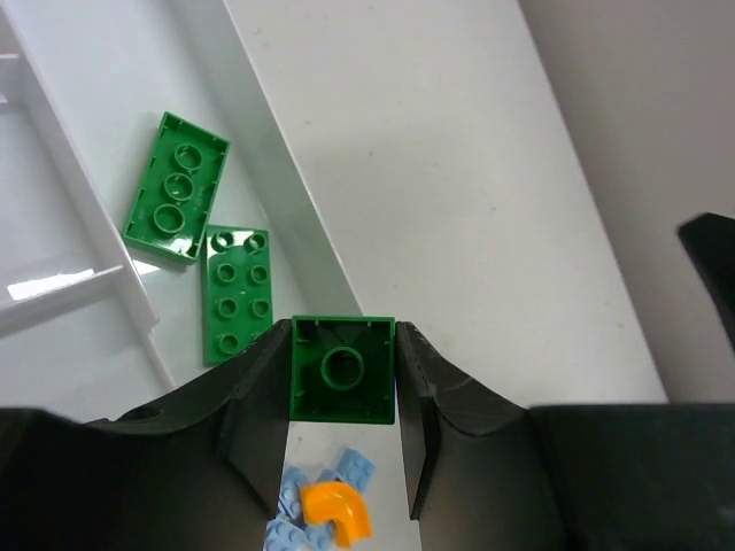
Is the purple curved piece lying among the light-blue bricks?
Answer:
There is a curved piece among the light-blue bricks, but it is orange, not purple.
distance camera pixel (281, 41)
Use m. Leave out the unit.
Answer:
0.266
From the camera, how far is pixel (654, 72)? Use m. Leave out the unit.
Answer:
0.435
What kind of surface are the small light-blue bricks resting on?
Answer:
They are resting on a plain white surface that looks like a tabletop.
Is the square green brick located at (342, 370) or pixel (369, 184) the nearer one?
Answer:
square green brick located at (342, 370)
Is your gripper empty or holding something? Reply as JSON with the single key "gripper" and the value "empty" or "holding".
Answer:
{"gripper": "holding"}
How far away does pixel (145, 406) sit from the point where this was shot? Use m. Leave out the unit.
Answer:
0.080
